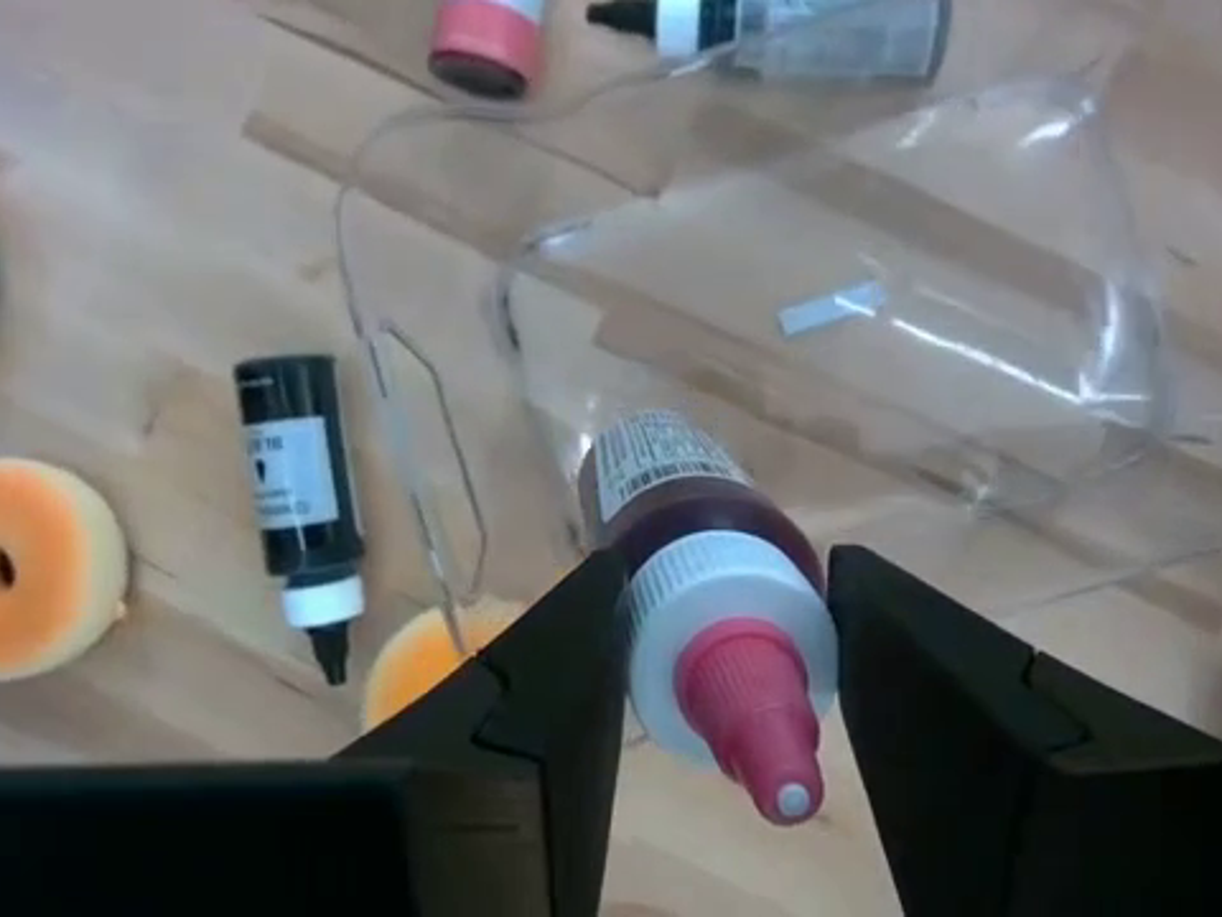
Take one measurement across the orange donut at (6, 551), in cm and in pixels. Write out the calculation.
Physical size ≈ 8.0 cm
Edge pixels: (6, 459), (6, 678)
Size in pixels = 678 − 459 = 219 px
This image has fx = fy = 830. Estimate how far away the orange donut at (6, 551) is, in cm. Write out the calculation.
Depth = focal length × physical size ÷ size in pixels = 830 × 8.0 ÷ 219 = 30.3 cm
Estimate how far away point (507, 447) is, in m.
0.32
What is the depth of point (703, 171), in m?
0.30
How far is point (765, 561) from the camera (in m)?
0.11
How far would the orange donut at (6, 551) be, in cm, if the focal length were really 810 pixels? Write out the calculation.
Depth = focal length × physical size ÷ size in pixels = 810 × 8.0 ÷ 219 = 29.6 cm
